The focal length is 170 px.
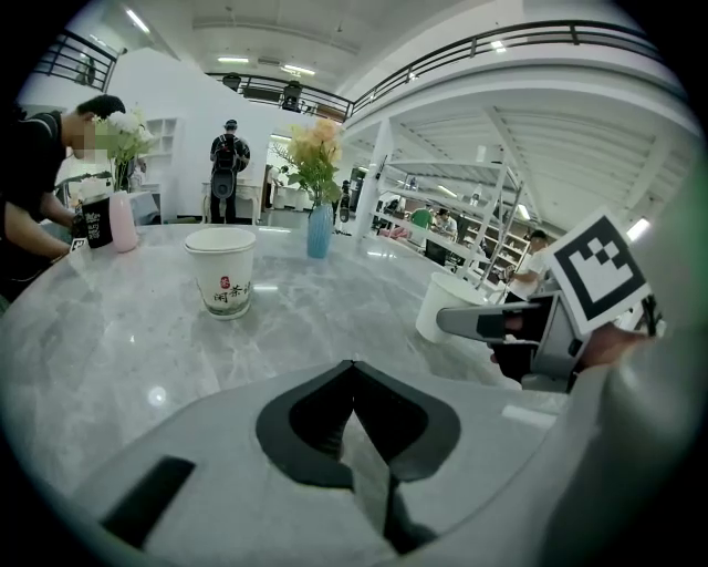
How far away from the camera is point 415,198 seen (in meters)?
2.263

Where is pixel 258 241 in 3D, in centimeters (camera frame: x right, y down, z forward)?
(-24.4, -9.6, 38.6)

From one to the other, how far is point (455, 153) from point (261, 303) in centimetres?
456.0

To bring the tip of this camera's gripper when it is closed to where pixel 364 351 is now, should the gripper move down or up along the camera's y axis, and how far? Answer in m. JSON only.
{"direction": "down", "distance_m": 0.031}

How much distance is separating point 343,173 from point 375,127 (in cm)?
212.4

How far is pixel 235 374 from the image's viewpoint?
4.66 inches

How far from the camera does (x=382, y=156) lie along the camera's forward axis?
2377mm

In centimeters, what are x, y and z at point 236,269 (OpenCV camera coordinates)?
(-11.6, -1.0, 14.5)

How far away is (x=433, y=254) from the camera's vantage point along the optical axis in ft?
8.435

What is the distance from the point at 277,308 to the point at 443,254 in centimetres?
267.0

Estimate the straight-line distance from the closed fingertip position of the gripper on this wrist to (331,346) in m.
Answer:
0.082

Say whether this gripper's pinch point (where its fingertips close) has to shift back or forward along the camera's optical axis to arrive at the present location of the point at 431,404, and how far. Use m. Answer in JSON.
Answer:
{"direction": "back", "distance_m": 0.053}

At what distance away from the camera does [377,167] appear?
2.450 m

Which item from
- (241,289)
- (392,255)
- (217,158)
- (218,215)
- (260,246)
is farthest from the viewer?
(218,215)

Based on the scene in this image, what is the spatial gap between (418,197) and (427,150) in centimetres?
225.1

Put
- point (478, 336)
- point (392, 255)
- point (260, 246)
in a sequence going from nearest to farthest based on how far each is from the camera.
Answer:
point (478, 336) → point (260, 246) → point (392, 255)

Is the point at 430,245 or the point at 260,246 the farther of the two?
the point at 430,245

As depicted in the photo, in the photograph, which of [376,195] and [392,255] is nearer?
[392,255]

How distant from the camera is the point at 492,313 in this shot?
0.114 meters

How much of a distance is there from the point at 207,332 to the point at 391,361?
0.683ft

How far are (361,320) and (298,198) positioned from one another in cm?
505.0

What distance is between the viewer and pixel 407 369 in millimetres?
176

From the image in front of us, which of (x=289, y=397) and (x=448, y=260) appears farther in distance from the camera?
(x=448, y=260)

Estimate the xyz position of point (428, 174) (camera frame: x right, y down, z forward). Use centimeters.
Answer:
(113.8, -161.3, 219.6)

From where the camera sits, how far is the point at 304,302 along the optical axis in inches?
9.28

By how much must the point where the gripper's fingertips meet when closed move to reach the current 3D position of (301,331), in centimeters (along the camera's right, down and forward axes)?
(-7.0, 0.8, 7.7)

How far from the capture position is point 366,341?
0.201 meters
